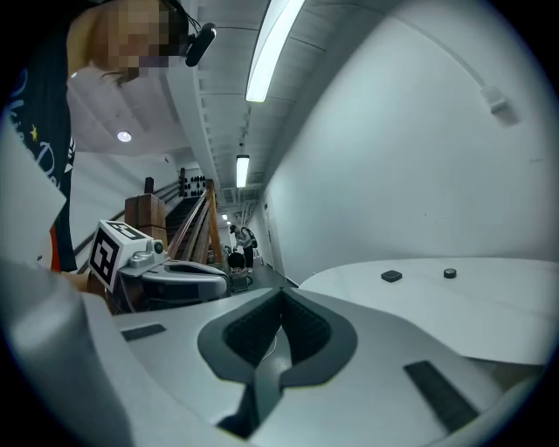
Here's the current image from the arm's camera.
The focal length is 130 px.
At what distance from the camera does the surface at [177, 220] appear? -> 2.54 metres.
Of the two, the surface at [318, 110] and the surface at [266, 192], which one is farther back? -> The surface at [266, 192].
Of the two, the surface at [171, 175] and the surface at [221, 132], which one is farther back? -> The surface at [171, 175].
Along the viewing direction, how far away is the surface at [259, 167]? -> 2.82 metres.
i need the depth for the surface at [313, 218] -> 1.45 metres.
Could you tell me how far apart the surface at [177, 220] and the surface at [259, 167] really are? -> 2.25 metres.
How far off is the surface at [313, 218] from the surface at [266, 192]? -> 1.90 metres.
